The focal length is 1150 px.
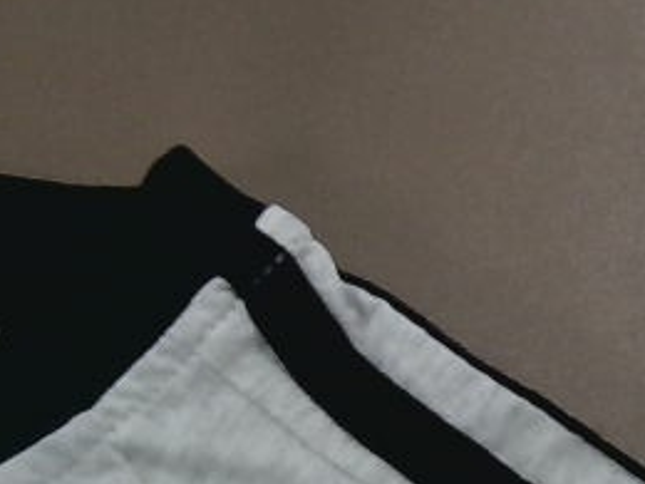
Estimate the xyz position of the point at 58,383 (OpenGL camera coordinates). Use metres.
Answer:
(-0.045, -0.024, -0.200)

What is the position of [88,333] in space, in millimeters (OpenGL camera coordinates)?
(-40, -16, -203)

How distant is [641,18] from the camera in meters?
0.23

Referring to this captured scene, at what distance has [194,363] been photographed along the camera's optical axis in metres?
0.20

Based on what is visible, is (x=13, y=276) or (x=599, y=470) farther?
(x=13, y=276)

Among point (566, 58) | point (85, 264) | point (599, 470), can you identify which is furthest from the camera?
point (566, 58)

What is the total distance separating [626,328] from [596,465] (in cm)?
3.0

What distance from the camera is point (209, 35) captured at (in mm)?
230

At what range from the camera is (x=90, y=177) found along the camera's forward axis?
21.9 cm

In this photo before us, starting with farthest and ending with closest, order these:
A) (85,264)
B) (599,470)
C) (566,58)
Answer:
(566,58)
(85,264)
(599,470)

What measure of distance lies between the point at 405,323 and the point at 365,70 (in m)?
0.06

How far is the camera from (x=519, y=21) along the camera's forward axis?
23.1cm

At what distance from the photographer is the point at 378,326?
19.5 centimetres

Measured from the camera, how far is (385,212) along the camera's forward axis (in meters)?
0.21

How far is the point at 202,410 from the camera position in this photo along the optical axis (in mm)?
196

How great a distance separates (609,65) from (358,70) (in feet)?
0.16

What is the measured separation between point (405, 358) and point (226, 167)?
0.05 meters

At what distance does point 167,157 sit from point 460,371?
0.06 meters

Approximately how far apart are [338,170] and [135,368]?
0.05 meters

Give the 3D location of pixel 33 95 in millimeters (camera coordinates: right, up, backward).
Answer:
(-54, 27, -226)

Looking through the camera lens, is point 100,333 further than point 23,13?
No

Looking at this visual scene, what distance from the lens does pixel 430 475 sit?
189 millimetres

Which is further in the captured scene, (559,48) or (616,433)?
(559,48)
